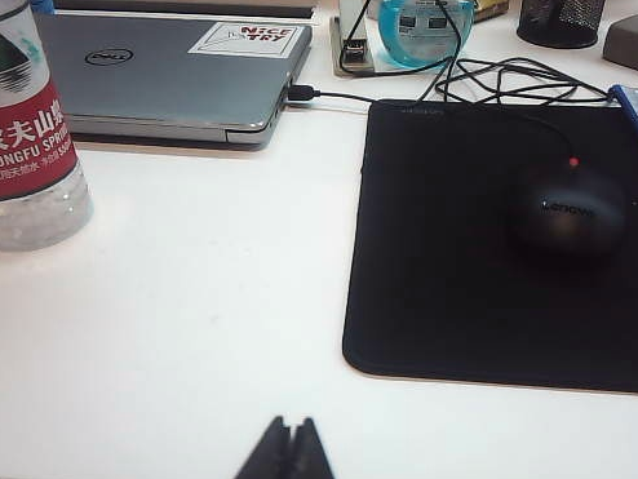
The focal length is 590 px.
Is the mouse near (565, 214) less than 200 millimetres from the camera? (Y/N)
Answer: N
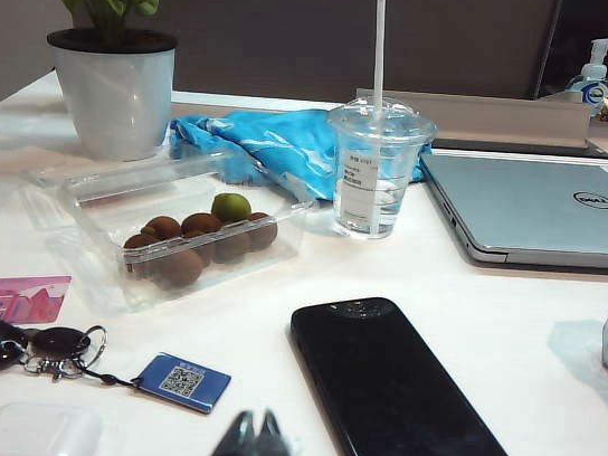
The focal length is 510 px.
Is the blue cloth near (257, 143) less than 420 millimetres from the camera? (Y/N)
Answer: N
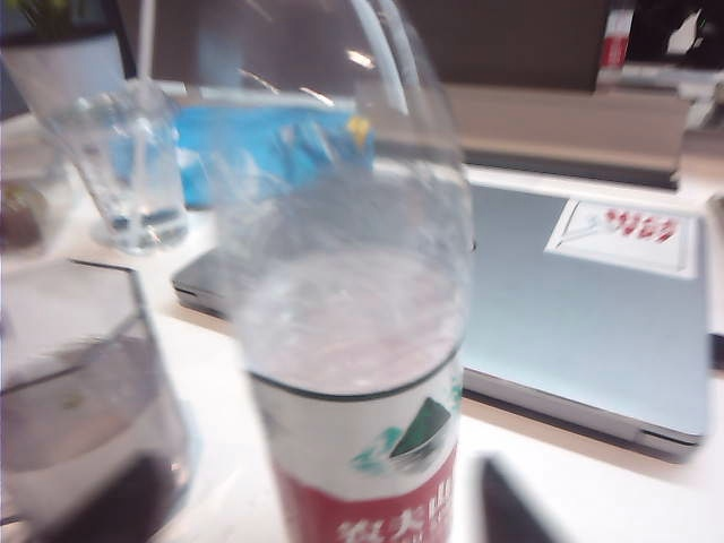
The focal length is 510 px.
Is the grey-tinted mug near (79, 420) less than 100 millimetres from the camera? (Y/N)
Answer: N
